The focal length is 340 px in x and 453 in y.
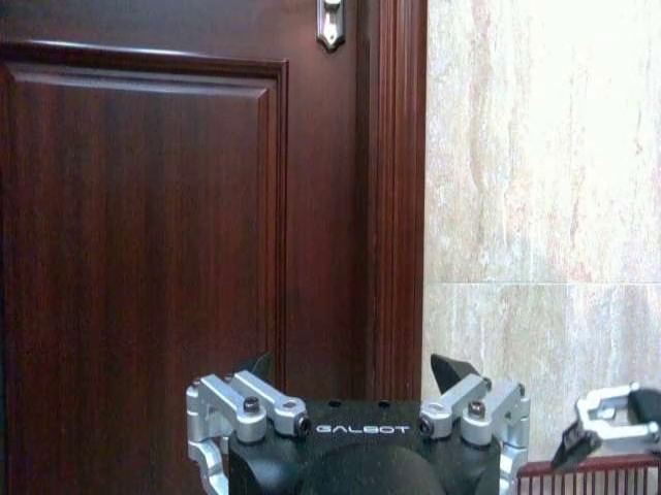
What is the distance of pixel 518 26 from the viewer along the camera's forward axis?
49.3 cm

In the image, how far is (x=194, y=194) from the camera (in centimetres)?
53.8

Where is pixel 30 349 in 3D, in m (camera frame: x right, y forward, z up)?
(-0.470, 0.514, -0.116)

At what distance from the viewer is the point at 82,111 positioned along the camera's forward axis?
512 mm

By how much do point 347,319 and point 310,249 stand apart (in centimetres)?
10.9

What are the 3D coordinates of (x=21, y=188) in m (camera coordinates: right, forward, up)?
(-0.473, 0.502, 0.068)

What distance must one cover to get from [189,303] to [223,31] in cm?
33.2

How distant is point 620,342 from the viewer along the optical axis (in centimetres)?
52.0

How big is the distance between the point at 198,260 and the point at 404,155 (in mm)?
344

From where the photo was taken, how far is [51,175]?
20.01 inches

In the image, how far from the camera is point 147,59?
1.705 feet

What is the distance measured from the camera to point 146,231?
20.89 inches

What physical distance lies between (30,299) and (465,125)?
68.2 cm

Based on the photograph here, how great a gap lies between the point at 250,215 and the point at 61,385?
1.167ft

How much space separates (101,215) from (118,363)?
17.8cm

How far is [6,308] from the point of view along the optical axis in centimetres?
50.7

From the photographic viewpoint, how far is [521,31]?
0.49 metres

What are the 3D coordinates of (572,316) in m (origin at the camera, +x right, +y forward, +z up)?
(0.360, 0.510, -0.077)
